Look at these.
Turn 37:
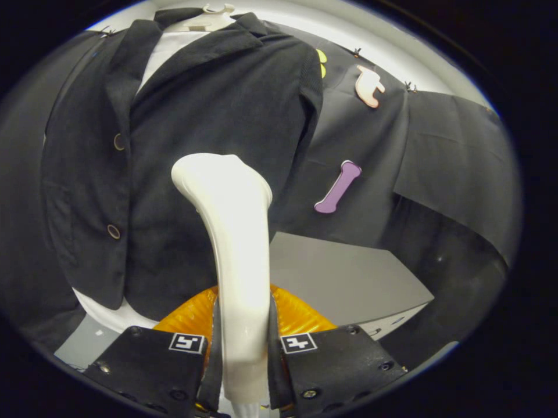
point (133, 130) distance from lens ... 15 cm
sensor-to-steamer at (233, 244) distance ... 11 cm
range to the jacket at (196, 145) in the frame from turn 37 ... 18 cm
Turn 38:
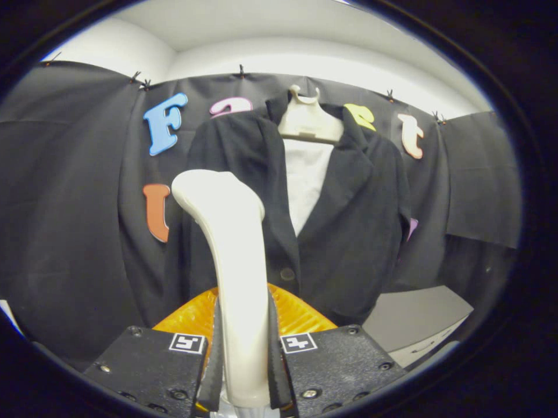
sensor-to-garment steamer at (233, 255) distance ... 11 cm
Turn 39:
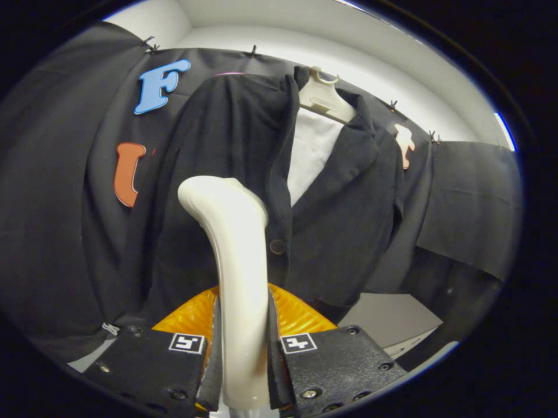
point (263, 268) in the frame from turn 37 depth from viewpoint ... 12 cm
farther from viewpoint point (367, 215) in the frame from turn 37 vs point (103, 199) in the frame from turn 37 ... point (367, 215) in the frame from turn 37
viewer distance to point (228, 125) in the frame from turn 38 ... 31 cm
